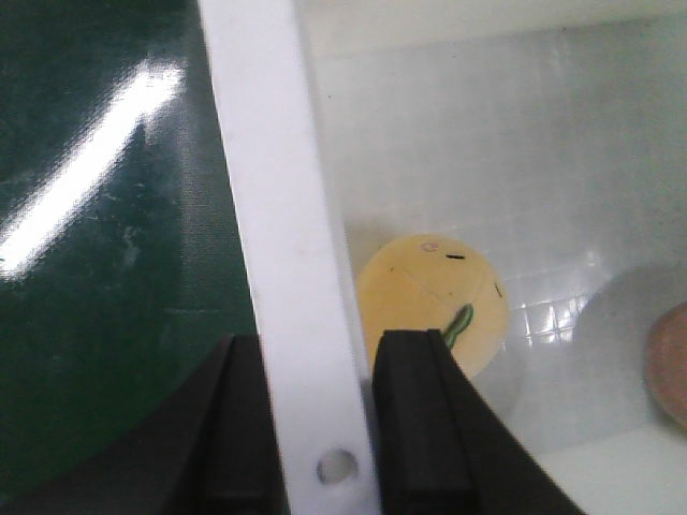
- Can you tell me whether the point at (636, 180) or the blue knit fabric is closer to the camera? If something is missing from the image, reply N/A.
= N/A
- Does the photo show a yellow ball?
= Yes
